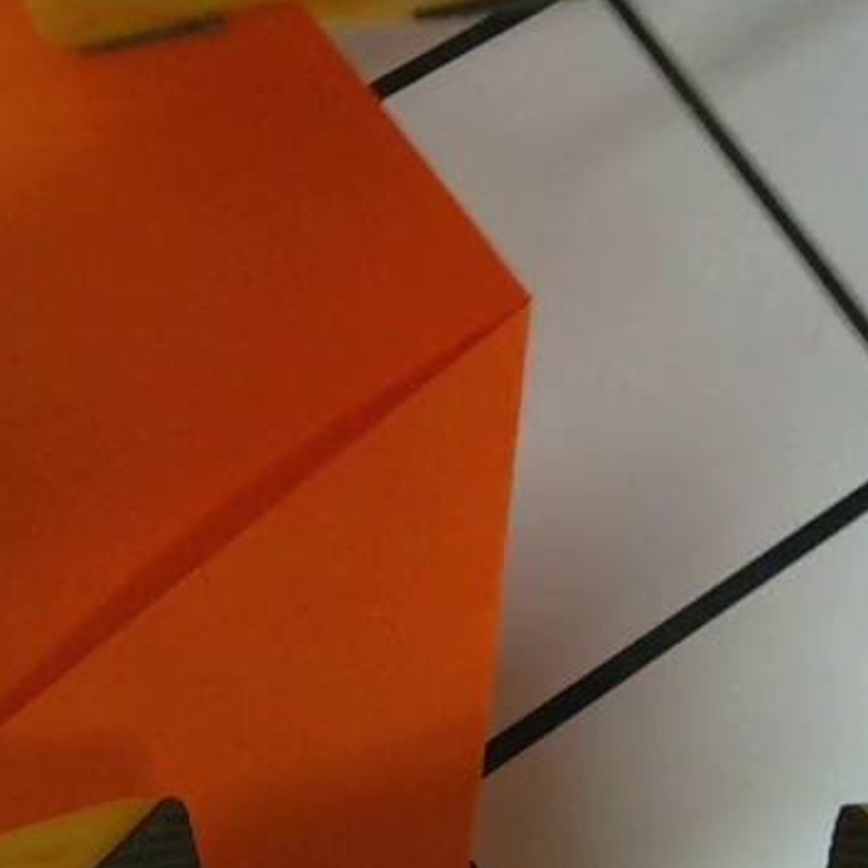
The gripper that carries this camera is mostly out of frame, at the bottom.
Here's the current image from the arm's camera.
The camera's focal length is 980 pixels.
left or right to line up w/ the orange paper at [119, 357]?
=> left
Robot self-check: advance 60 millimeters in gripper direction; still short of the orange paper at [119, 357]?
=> no
